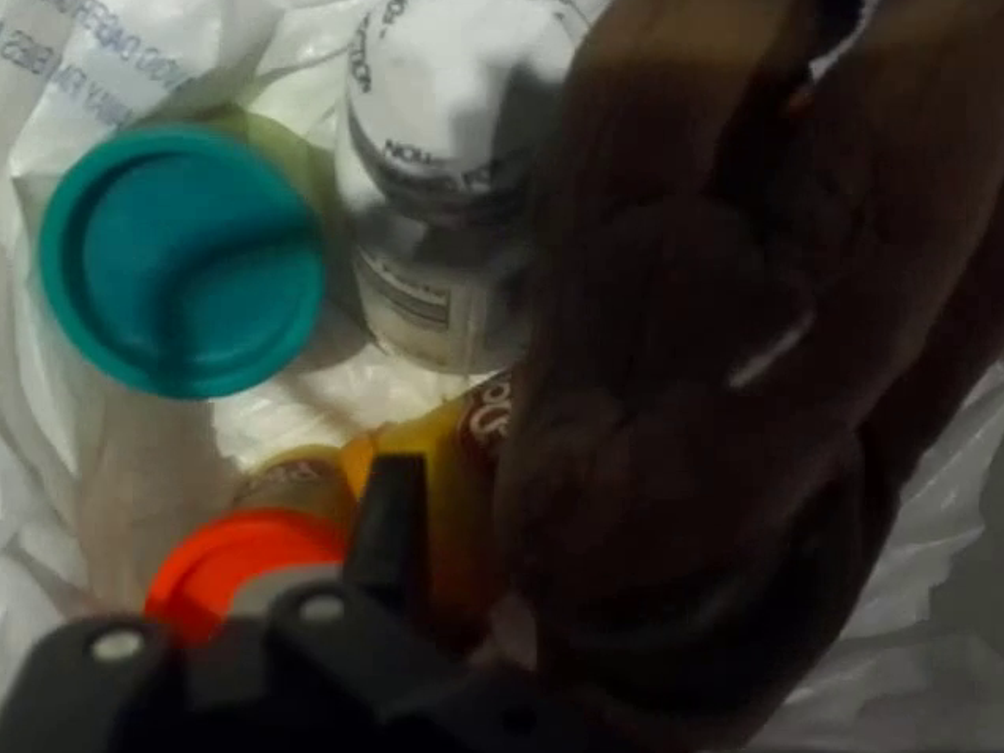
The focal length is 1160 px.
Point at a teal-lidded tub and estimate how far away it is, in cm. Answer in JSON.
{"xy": [179, 264], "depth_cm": 21.0}
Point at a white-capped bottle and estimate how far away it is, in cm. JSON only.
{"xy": [457, 104], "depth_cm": 20.3}
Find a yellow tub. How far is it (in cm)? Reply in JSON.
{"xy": [449, 458], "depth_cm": 24.2}
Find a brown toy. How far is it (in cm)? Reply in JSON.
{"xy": [668, 318], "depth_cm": 15.0}
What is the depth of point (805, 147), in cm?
14.7
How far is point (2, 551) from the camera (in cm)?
21.9
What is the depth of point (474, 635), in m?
0.246
